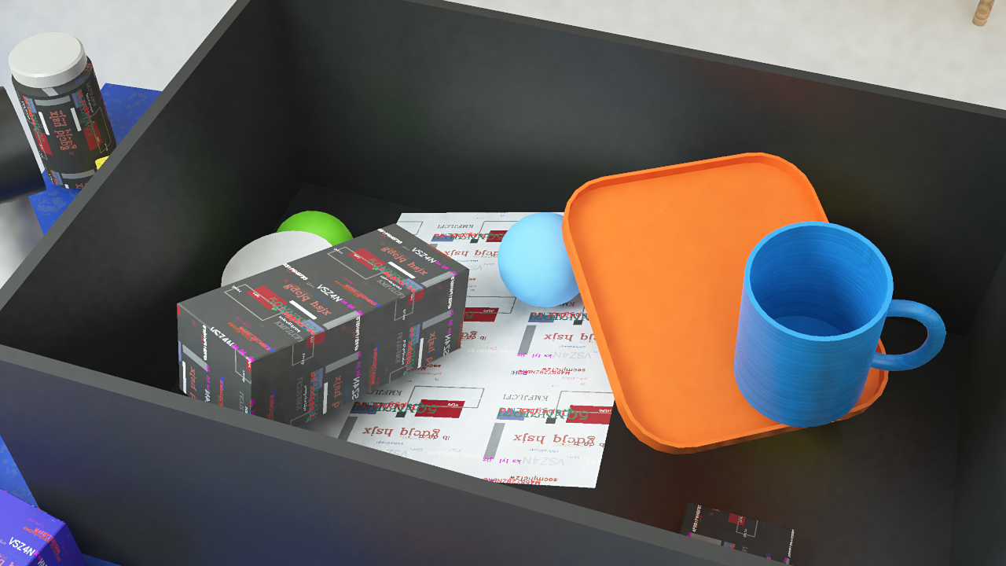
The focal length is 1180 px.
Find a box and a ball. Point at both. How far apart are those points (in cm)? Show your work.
Box: at (322, 327), depth ≈ 70.4 cm
Ball: at (537, 261), depth ≈ 79.7 cm
Difference across the image ≈ 13.7 cm
Depth difference = 79.7 - 70.4 = 9.3 cm
Straight-line distance = sqrt(difference across the image^2 + depth difference^2) = sqrt(13.7^2 + 9.3^2) = 16.6 cm
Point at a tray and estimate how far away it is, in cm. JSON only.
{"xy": [683, 290], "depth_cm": 78.9}
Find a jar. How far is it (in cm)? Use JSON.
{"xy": [62, 106], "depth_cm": 98.7}
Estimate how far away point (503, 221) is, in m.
0.942
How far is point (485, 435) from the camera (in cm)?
74.0
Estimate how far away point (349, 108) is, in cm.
98.3
